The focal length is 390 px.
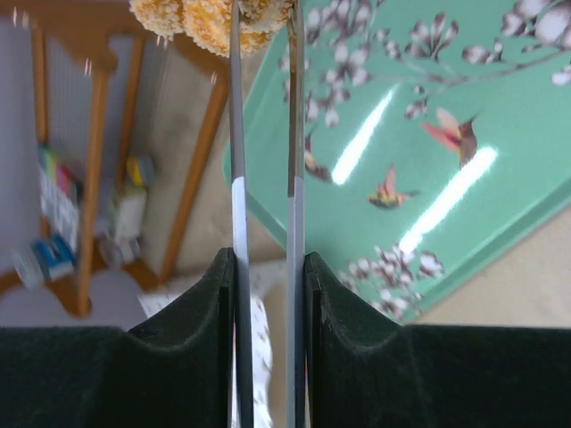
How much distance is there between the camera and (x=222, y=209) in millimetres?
582

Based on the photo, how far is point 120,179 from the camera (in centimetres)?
66.3

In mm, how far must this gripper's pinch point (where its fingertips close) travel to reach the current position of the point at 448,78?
266

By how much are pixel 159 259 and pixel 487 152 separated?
60.3 centimetres

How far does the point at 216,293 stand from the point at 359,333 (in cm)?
4.1

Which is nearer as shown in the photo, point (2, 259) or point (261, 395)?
point (261, 395)

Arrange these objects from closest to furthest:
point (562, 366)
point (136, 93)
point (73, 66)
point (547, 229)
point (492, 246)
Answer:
point (562, 366)
point (547, 229)
point (492, 246)
point (73, 66)
point (136, 93)

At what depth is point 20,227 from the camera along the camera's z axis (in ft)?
2.119

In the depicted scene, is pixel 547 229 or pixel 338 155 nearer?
pixel 547 229

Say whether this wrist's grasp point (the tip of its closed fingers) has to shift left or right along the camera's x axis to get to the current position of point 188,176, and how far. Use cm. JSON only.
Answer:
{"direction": "left", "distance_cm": 14.1}

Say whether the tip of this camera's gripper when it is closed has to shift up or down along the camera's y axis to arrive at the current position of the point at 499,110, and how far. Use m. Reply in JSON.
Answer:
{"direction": "up", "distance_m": 0.102}

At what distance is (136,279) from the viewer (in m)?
0.761

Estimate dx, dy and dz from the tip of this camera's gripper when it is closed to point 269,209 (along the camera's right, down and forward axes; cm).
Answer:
(-1.7, -2.3, 36.7)

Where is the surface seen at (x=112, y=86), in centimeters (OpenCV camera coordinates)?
(-26.2, -19.4, 57.8)

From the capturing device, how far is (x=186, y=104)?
0.552 m

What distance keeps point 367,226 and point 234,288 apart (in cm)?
33.3

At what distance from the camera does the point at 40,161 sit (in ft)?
1.734

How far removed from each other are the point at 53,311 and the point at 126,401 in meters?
0.875

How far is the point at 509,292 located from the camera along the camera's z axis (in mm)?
362

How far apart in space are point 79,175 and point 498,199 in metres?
0.481

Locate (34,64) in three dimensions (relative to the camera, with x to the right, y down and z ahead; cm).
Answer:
(-30.9, -18.4, 46.4)

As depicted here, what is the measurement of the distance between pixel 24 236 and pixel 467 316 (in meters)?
0.707

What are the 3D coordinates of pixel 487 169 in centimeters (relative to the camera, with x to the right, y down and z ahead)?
(17.5, -3.8, 33.6)

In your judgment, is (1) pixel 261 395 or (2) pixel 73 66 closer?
(1) pixel 261 395

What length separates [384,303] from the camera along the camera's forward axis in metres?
0.449

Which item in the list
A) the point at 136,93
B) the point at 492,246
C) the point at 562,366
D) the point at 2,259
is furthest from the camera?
the point at 2,259

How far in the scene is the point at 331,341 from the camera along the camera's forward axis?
0.234ft
